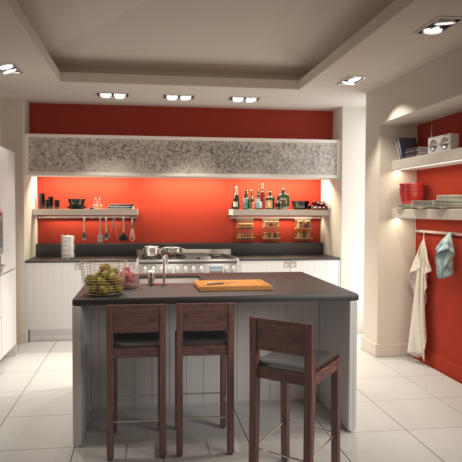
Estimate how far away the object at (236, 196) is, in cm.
741.0
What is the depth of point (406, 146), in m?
5.706
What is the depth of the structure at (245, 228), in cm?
762.7
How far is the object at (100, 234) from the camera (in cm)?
739.8
